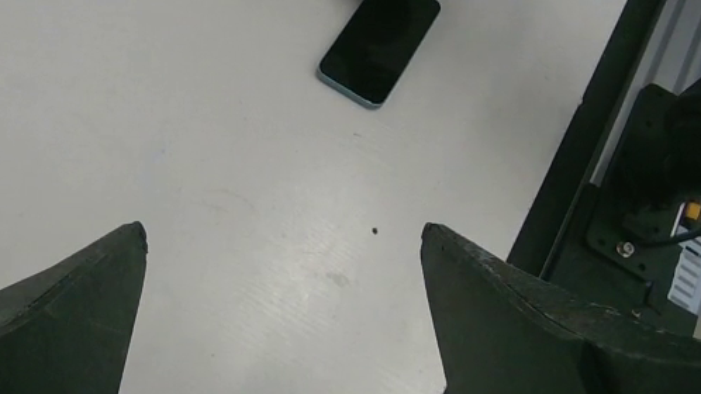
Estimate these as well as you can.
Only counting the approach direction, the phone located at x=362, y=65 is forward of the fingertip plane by 32.3 centimetres.
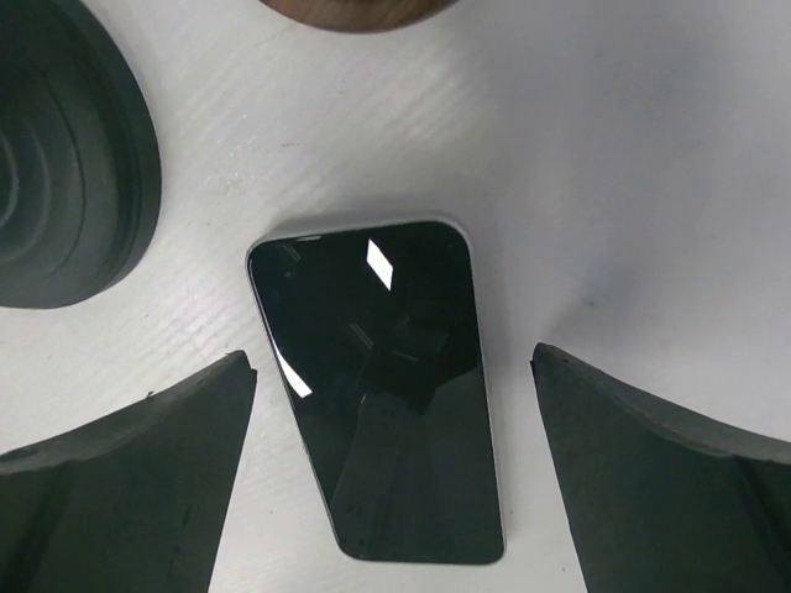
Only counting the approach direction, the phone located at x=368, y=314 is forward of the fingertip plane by 1.2 centimetres.
